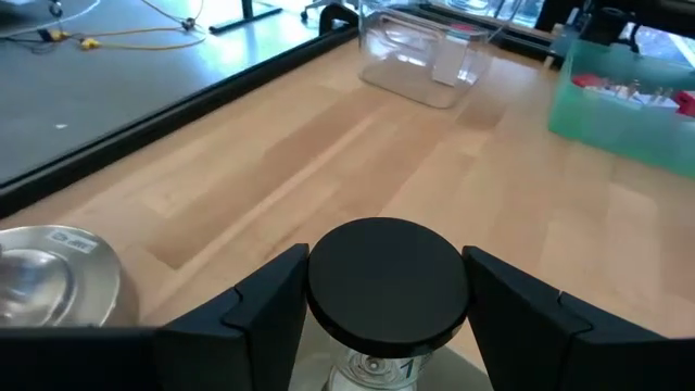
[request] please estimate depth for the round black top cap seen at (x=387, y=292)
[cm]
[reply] 9.2 cm.
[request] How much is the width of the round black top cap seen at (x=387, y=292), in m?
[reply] 0.042 m.
